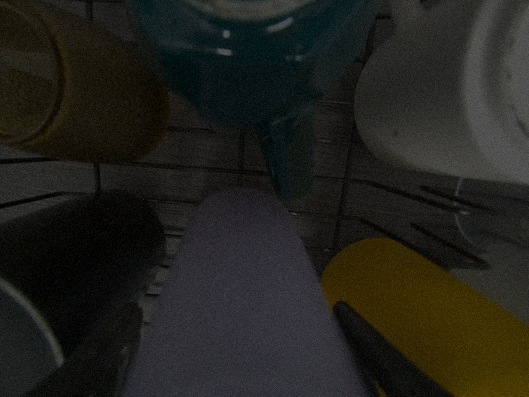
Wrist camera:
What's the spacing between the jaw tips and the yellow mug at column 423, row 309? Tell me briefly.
That's about 0.087 m.
